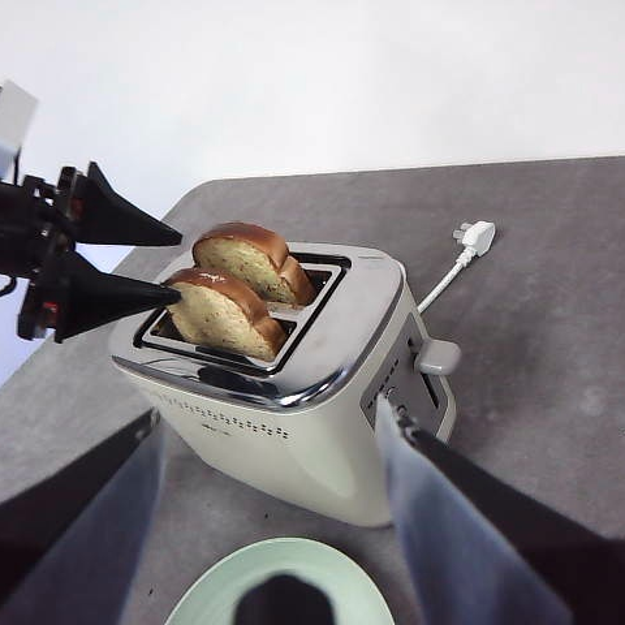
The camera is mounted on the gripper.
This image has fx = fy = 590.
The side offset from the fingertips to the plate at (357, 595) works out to 6.2 cm to the right.
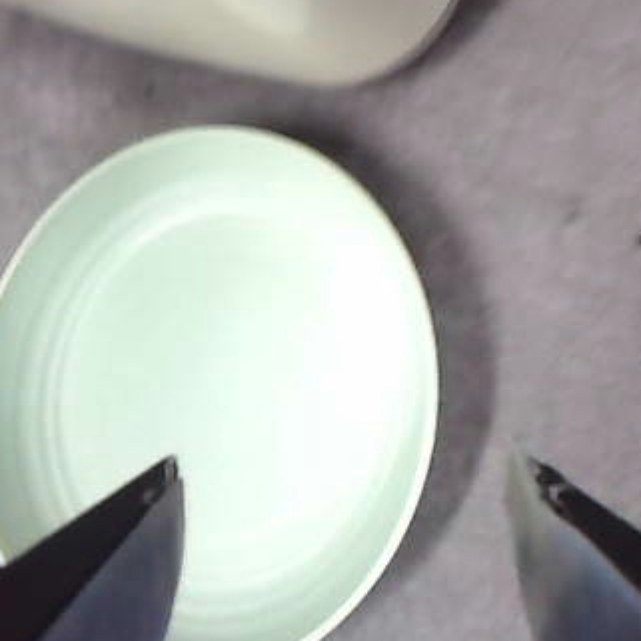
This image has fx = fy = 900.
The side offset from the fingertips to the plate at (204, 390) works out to 5.6 cm to the left.
